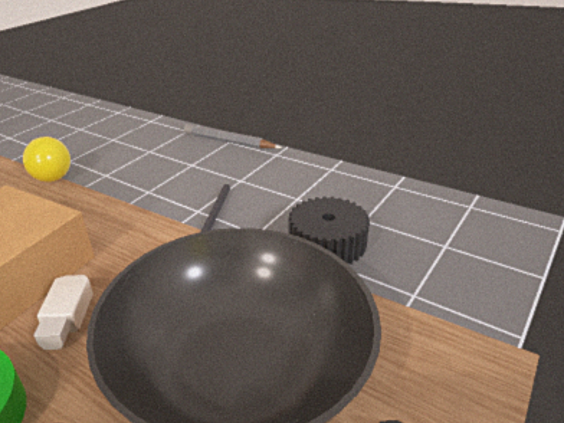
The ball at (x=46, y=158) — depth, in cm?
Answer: 37.6 cm
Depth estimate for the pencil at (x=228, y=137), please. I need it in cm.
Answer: 45.7 cm
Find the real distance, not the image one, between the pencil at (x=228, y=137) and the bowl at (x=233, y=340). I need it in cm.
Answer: 25.5 cm
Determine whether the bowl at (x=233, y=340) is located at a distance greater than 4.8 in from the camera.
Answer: Yes
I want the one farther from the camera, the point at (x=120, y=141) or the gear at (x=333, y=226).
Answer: The point at (x=120, y=141)
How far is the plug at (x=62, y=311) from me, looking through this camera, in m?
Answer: 0.247 m
